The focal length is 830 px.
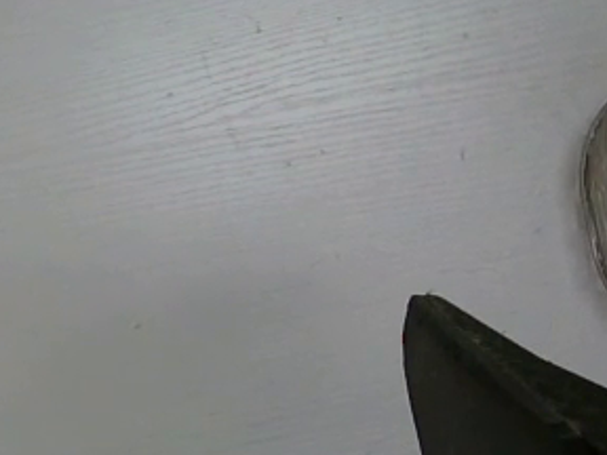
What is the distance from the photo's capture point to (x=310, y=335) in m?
0.43

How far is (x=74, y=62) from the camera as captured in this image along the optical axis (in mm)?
435

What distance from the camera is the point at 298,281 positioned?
0.43 meters

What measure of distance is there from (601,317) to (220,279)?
0.20 metres

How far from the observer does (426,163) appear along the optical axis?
0.44 metres

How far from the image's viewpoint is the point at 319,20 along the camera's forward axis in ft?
1.46

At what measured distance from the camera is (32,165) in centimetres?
43.0

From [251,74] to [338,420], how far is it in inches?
7.32

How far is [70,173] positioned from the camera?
431mm

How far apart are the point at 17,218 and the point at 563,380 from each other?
37.4 centimetres

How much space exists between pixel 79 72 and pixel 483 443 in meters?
0.37

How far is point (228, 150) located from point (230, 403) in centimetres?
13.2

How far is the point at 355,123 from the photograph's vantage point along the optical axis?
44.2 cm

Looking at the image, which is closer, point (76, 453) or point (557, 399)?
point (557, 399)

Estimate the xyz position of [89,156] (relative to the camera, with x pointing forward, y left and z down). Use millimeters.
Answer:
(432, 114, -38)

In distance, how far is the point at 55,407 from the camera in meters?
0.42

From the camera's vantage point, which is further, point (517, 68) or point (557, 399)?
point (517, 68)

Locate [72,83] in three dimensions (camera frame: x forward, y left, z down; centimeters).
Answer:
(43.4, 12.4, -7.8)

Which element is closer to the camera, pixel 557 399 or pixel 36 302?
pixel 557 399

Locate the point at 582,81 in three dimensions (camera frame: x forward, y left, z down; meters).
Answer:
(0.450, -0.144, -0.076)

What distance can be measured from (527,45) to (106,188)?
234 millimetres
